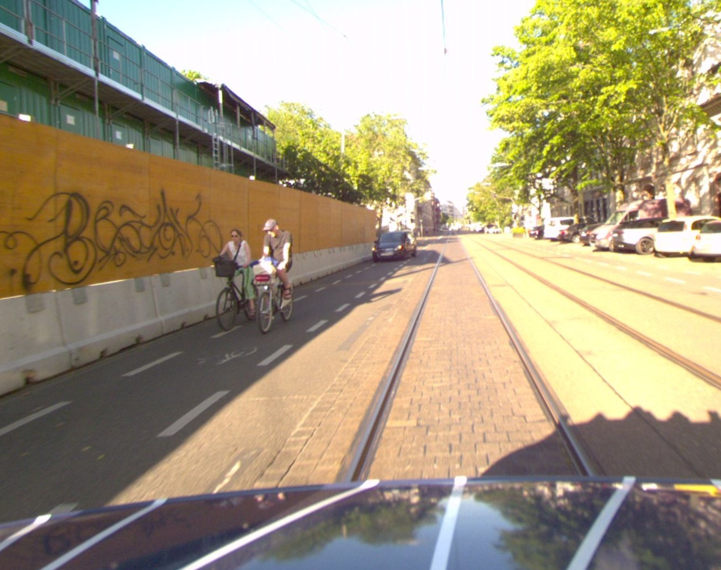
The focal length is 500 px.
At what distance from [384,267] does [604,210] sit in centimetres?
3030

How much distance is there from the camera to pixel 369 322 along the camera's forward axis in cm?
946

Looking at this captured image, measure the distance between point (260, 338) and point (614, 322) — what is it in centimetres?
567

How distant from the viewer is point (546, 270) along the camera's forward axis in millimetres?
16631

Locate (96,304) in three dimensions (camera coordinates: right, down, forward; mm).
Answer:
(-3464, 208, 7877)

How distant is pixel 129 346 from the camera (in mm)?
8340

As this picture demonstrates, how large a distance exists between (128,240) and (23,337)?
7.35 feet

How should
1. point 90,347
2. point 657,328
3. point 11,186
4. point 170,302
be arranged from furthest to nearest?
point 170,302 > point 90,347 > point 657,328 > point 11,186

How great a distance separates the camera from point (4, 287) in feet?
21.3

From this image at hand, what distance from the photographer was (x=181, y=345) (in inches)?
358

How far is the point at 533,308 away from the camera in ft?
31.0

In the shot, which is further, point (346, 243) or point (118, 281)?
point (346, 243)

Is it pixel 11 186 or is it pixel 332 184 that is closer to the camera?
pixel 11 186

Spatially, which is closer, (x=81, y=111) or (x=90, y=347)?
(x=90, y=347)

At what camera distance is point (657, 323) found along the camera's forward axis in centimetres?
727

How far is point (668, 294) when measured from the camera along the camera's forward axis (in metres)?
9.95

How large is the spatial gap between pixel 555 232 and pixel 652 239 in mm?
18537

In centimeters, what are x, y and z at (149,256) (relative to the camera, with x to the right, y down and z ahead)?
(-326, -52, 901)

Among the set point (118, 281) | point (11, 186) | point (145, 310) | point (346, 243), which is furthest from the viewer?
point (346, 243)

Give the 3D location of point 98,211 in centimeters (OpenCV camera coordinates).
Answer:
(-350, -108, 783)

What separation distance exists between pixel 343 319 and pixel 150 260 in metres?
3.44

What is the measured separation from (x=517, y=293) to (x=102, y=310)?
8143mm

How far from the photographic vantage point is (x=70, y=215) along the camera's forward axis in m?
7.32
